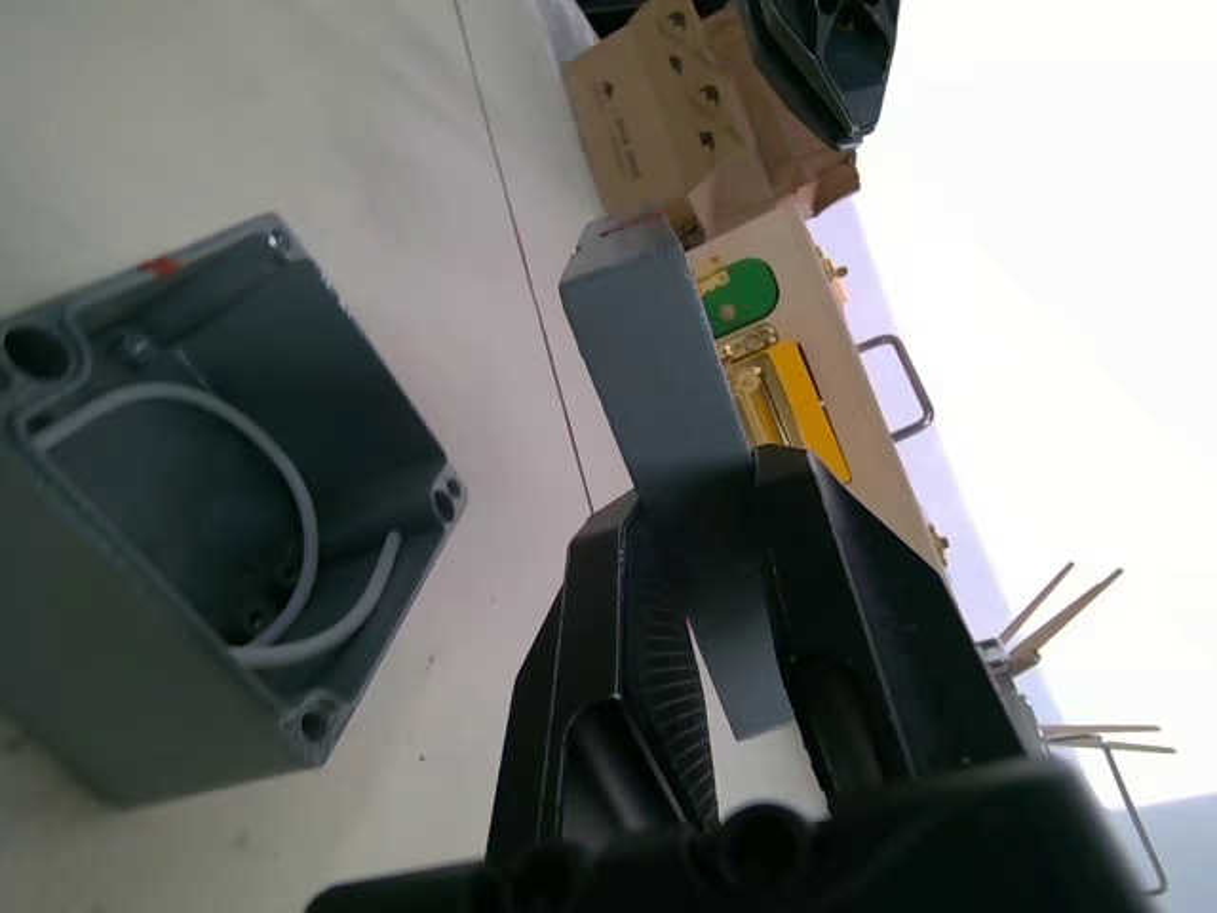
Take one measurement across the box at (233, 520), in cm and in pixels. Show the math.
True size ≈ 8.9 cm
Edges: (233, 225), (233, 784)
Size in pixels = 784 − 225 = 559 px
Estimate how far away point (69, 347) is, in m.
0.092
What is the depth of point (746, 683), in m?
0.102
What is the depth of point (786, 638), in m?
0.062
